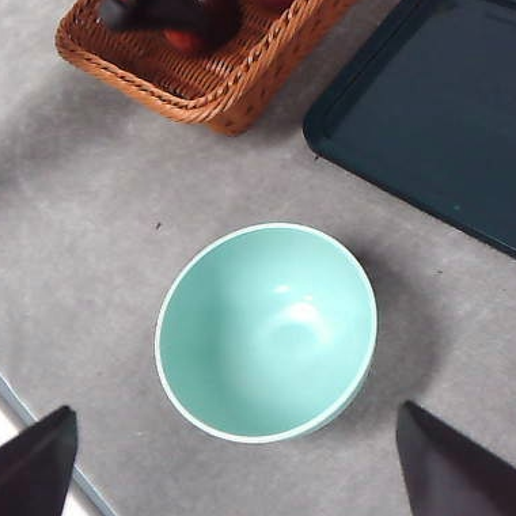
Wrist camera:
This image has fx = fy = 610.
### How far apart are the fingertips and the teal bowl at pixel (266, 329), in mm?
249

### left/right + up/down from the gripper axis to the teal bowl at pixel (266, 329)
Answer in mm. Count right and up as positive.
[18, -92]

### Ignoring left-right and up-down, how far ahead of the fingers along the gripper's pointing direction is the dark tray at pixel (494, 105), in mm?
289

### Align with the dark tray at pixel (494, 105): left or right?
right

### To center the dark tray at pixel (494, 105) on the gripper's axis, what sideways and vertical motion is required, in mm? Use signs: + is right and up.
[160, 33]

